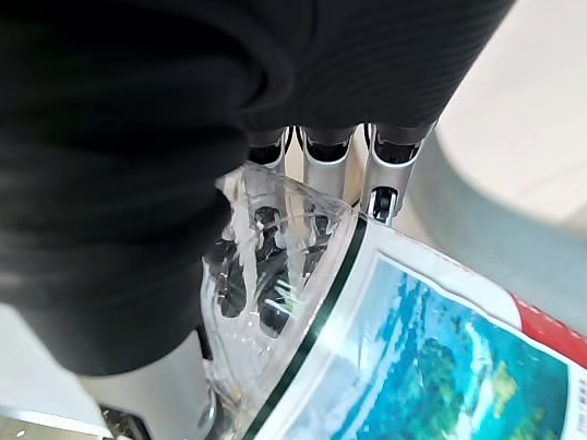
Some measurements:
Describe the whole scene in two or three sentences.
A robotic hand with black covering and silver-and-black fingers is at a package with a clear plastic end. The package has a printed picture in blue and green tones, with a dark stripe near the clear part and some red near its edge. The background is pale and blurry.
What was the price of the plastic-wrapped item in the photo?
Can't tell from the photo.
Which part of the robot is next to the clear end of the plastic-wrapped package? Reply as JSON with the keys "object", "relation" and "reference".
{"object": "robot fingers", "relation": "next to", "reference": "clear end of the package"}
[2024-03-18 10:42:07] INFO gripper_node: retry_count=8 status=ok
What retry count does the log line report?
The log line reports a retry count of 8.
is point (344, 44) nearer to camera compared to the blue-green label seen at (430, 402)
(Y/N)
Y.
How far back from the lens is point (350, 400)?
Approximately 8.1 cm.
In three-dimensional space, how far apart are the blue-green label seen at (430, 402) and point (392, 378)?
Approximately 1.1 cm.
